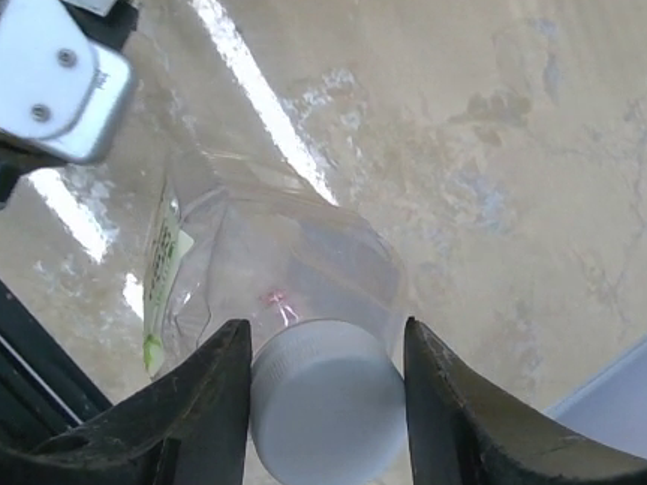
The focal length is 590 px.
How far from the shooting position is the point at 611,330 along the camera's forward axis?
57.4cm

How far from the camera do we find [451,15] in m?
0.452

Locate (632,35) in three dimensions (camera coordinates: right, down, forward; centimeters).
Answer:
(26.5, -17.8, 49.8)

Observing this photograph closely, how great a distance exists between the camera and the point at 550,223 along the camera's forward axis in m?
0.523

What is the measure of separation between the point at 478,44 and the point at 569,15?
86 millimetres

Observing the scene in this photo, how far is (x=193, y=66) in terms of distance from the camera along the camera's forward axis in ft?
1.355

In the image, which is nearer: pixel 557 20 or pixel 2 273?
pixel 2 273

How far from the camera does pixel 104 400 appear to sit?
45.7 centimetres

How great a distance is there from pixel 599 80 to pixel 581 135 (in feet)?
0.158

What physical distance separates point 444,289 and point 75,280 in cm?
29.6

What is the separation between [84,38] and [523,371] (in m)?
0.490

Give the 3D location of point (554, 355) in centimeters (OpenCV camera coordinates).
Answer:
(22.3, 10.9, 56.2)

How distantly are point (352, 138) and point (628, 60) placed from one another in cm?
25.7

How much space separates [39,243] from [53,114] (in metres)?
0.251

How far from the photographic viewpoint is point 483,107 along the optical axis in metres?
0.478

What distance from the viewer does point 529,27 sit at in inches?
18.52

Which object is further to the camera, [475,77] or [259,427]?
[475,77]

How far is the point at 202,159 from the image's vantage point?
0.427m

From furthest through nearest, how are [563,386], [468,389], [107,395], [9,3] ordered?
[563,386] > [107,395] > [9,3] > [468,389]

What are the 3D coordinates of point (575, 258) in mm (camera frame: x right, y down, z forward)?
(234, 15, 540)

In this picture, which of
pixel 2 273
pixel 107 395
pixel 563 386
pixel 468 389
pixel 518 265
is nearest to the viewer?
pixel 468 389

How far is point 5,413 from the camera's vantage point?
430 millimetres
